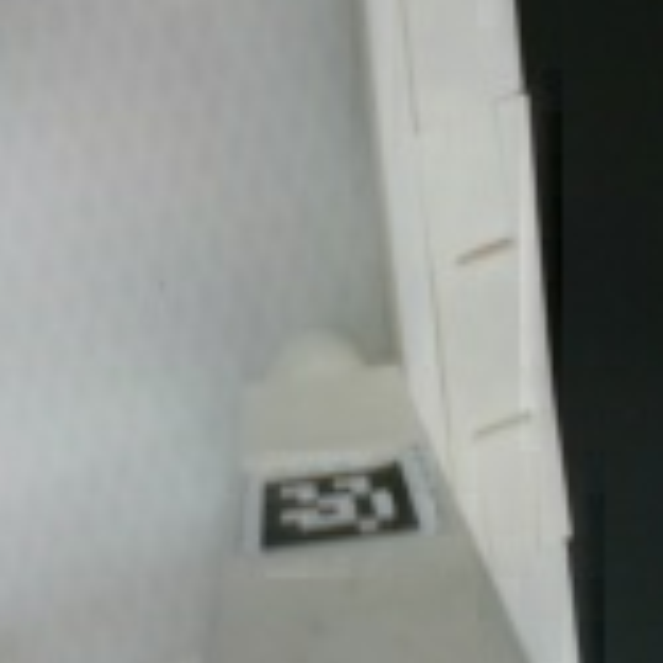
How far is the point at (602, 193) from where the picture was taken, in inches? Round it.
It's roughly 8 in from the lens.
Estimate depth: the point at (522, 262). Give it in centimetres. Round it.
Close to 16 cm.
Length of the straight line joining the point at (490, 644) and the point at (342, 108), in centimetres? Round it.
My estimate is 13 cm.
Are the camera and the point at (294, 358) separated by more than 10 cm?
yep
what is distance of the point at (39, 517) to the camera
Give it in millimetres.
It's about 189 mm away.
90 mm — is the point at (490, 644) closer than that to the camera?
yep
